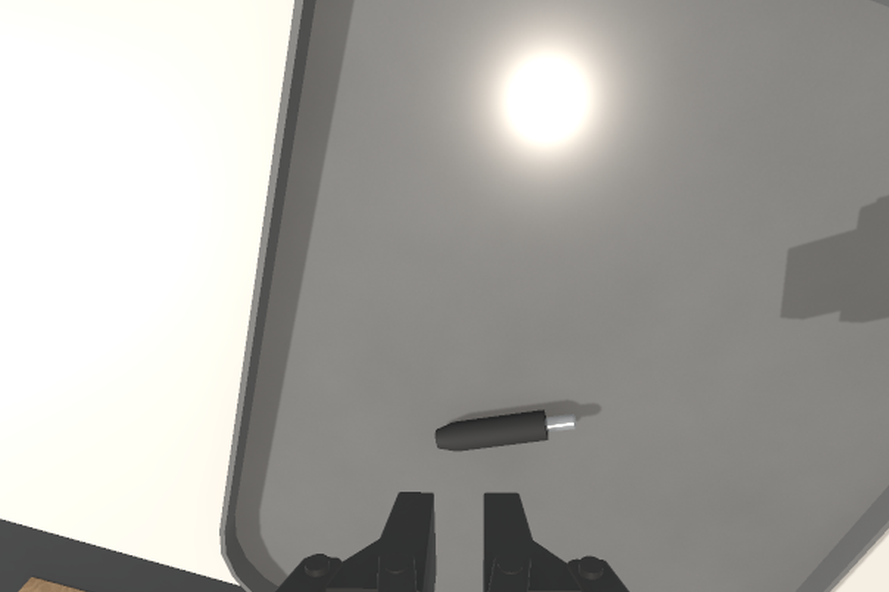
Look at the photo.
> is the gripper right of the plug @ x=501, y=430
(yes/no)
no
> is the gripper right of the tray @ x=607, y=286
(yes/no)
no
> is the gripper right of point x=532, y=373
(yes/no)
no
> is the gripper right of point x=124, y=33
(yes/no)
yes
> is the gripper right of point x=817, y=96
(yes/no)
no
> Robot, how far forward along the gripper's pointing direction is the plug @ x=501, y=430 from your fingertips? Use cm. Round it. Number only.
8
